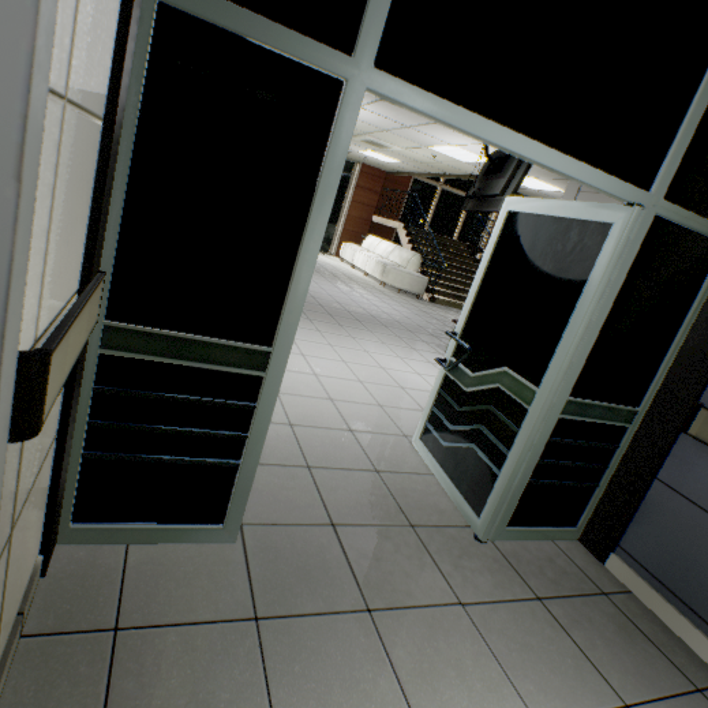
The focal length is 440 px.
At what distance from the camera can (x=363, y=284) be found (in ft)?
36.3

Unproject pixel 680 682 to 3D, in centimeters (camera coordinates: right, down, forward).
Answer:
(149, 150, 221)

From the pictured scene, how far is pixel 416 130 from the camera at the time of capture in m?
7.66

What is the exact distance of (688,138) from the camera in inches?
81.5

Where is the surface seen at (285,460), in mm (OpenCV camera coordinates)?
(-441, 667, 2800)

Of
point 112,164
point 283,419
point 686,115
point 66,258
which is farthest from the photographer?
point 283,419

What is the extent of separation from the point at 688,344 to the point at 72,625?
10.6 ft

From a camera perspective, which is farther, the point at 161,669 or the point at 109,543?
the point at 109,543

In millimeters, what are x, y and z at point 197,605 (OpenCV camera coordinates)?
(-611, 963, 1717)

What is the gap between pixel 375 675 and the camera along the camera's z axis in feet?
5.63

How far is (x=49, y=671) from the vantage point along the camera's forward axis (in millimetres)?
1353

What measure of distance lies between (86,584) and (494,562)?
2019 mm

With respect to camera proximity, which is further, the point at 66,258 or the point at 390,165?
the point at 390,165

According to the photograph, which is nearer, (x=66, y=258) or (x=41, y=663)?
(x=66, y=258)

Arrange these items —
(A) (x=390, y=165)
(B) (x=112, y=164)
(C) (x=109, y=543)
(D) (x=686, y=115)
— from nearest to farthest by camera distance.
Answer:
(B) (x=112, y=164) < (C) (x=109, y=543) < (D) (x=686, y=115) < (A) (x=390, y=165)

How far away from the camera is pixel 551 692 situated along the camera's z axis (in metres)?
1.92

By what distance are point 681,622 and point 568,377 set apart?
141 centimetres

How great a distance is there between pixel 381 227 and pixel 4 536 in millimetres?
15567

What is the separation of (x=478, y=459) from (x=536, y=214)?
1561mm

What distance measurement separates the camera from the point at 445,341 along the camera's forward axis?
759cm

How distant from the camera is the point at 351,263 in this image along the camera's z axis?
48.3 feet

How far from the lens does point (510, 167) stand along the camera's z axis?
188 inches

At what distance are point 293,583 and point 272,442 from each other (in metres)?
1.09
